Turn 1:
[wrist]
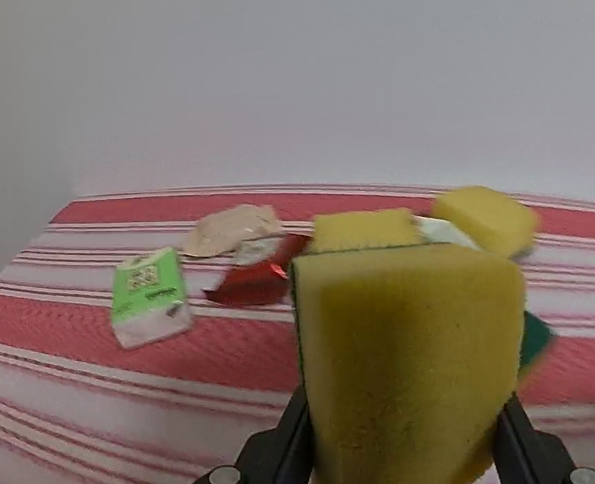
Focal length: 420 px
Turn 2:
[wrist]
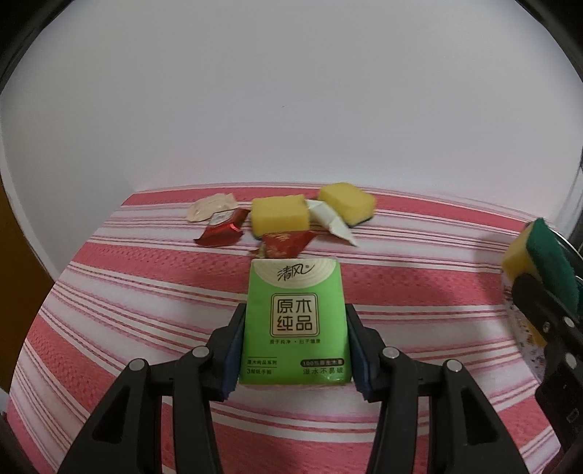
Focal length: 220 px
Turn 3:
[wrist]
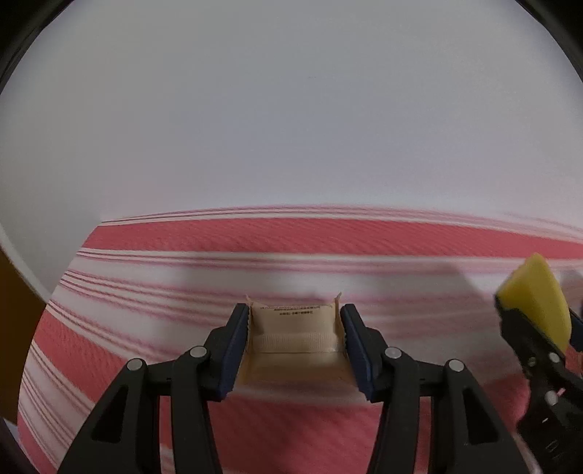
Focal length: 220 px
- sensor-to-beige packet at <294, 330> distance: 4 inches.
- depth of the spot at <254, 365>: 4 inches.
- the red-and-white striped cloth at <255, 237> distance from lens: 7 inches.
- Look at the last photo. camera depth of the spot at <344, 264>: 6 inches.
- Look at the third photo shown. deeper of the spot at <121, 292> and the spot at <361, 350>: The spot at <121, 292>.
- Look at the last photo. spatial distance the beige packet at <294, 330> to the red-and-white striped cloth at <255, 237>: 4 inches.
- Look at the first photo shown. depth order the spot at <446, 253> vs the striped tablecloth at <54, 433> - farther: The striped tablecloth at <54, 433>.
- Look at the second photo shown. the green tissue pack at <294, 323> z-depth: 4 inches.
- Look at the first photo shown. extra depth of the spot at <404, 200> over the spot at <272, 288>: 4 inches.
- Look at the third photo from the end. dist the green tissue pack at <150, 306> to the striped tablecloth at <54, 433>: 4 inches.
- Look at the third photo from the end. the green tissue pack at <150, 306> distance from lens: 9 inches.
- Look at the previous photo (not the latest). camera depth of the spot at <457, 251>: 9 inches.
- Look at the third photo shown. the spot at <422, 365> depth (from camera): 3 inches.
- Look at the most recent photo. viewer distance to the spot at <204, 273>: 6 inches.
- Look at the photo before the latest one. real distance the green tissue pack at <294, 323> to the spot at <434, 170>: 16 inches.
